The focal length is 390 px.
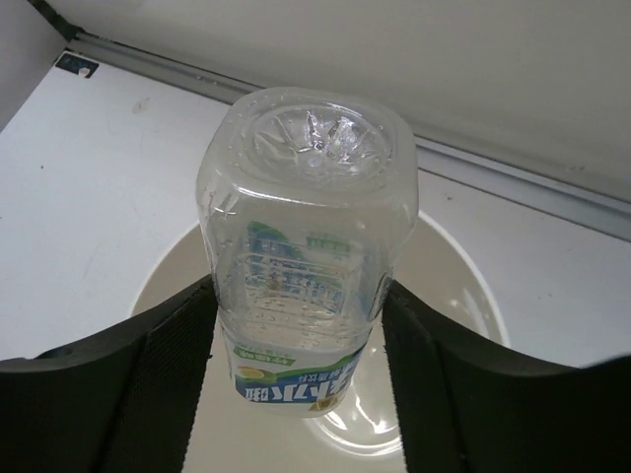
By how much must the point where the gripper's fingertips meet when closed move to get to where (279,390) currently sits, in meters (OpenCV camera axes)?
(-0.008, 0.042, 0.003)

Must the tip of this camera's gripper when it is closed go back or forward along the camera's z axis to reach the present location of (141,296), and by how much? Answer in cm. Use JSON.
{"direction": "forward", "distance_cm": 5.9}

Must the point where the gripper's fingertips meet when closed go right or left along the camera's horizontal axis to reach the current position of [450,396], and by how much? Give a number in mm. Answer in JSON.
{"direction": "right", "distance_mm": 32}

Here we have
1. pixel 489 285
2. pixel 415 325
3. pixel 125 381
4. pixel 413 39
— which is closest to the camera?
pixel 125 381

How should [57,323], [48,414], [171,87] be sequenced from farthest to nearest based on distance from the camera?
[171,87]
[57,323]
[48,414]

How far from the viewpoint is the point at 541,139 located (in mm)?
381

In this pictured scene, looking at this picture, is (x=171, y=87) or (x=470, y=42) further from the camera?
(x=171, y=87)

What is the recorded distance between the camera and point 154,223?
538 mm

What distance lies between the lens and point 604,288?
366mm

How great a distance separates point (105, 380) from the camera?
6.9 centimetres

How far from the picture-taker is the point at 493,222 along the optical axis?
41.5 cm

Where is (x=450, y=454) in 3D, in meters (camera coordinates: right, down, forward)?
(0.027, 0.043, 0.077)

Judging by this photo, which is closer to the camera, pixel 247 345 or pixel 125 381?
pixel 125 381

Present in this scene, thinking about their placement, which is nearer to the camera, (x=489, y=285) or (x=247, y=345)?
(x=247, y=345)

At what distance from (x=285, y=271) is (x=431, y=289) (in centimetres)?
10.1

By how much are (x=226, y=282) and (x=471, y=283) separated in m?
0.107

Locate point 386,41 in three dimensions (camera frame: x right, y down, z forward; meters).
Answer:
(0.069, -0.193, 0.370)

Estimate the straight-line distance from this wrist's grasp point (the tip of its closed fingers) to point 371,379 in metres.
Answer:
0.267

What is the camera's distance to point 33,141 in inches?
26.49

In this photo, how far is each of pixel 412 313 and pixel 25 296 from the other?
0.640 m

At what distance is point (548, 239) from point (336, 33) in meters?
0.304

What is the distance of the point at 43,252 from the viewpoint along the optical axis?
57.6 cm

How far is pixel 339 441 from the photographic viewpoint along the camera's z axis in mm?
369

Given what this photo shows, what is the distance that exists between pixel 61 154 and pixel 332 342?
0.688 metres

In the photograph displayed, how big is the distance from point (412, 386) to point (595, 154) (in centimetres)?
37.5

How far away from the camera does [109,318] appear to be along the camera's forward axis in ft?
1.652

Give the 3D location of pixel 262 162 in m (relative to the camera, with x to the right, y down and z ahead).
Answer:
(-0.018, -0.027, 0.132)
